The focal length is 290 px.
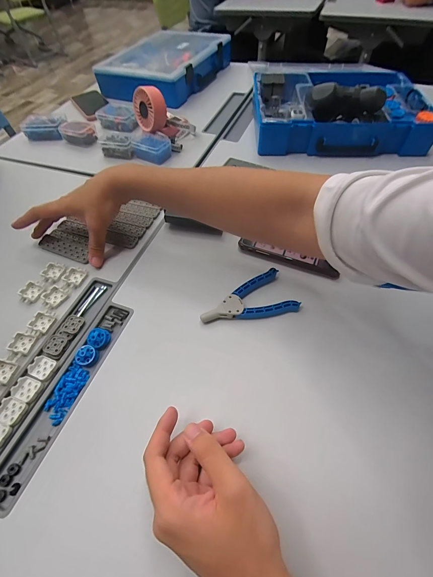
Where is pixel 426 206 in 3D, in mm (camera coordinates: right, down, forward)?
(162, -63, 223)

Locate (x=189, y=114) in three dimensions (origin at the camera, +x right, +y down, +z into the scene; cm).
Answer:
(-7.3, -46.5, 77.1)

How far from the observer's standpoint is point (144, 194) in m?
0.394

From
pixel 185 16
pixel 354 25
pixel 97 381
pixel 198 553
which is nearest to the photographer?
pixel 198 553

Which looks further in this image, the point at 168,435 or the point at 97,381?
the point at 97,381

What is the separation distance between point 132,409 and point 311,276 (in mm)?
302

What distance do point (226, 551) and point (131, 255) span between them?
381mm

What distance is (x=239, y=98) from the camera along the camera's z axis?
804 mm

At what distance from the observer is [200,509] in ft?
0.717

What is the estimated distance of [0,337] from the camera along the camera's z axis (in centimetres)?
38.1

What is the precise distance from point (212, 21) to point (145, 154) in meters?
1.585

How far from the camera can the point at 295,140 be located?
1.923 feet

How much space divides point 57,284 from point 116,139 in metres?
0.383

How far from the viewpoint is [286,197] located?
32.1 centimetres

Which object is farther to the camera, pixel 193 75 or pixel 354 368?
pixel 193 75

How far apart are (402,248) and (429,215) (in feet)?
0.104

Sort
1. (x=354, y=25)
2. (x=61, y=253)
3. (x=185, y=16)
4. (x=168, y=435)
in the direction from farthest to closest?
(x=185, y=16) > (x=354, y=25) > (x=61, y=253) > (x=168, y=435)

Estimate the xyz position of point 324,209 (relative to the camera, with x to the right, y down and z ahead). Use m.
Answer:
(0.108, -0.079, 0.290)

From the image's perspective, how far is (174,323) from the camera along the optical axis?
1.273 feet

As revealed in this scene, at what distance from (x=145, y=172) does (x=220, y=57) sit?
0.750 metres

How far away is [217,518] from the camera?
213 millimetres

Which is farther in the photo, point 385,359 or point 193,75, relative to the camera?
point 193,75

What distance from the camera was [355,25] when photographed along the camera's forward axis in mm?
1230
